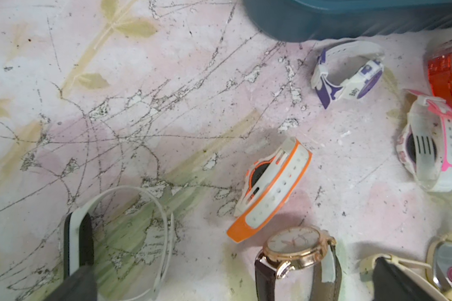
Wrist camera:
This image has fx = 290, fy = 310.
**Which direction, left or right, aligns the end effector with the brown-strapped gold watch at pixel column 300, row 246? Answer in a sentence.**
In the photo, the brown-strapped gold watch at pixel column 300, row 246 is found to the right of the gripper.

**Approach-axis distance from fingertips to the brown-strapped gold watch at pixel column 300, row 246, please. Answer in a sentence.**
The remaining forward travel before the fingers are even with the brown-strapped gold watch at pixel column 300, row 246 is 0.061 m.

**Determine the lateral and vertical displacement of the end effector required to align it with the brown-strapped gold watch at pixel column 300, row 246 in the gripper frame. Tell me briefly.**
Shift 0.039 m right and 0.055 m down.

